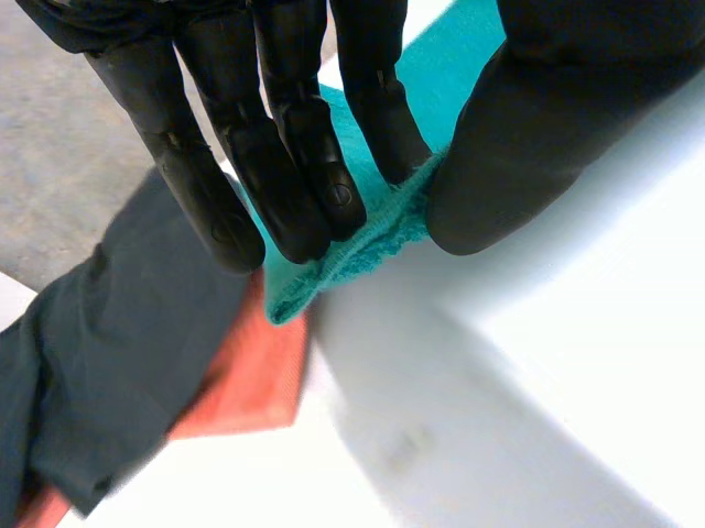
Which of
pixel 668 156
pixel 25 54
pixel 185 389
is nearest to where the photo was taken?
pixel 668 156

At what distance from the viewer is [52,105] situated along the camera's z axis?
21.50 inches

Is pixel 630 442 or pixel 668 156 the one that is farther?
pixel 668 156

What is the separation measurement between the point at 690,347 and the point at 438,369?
11.2cm

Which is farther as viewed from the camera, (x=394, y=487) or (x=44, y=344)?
(x=44, y=344)

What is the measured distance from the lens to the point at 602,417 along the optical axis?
0.192m

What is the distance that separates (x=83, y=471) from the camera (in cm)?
29.5

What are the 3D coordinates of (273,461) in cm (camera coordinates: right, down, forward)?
(-4.5, 11.0, 24.5)

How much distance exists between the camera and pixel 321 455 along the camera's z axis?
239 millimetres

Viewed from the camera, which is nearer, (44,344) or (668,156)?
(668,156)

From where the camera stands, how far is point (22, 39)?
1.676 ft

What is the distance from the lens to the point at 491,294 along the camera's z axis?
0.766 ft

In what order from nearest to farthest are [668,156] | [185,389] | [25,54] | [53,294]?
[668,156], [185,389], [53,294], [25,54]

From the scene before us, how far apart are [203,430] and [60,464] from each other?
0.373ft

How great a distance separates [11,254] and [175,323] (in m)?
0.453

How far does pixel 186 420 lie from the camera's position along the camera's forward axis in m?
0.290

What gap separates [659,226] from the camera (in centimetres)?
20.6

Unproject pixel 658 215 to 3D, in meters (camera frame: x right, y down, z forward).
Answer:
(0.148, -0.026, 0.208)

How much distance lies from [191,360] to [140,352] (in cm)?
4.5

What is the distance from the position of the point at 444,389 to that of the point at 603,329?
0.082 metres

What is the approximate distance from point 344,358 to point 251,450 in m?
0.077

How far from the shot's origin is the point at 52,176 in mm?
576

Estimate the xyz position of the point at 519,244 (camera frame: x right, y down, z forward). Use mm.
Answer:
(91, -13, 237)
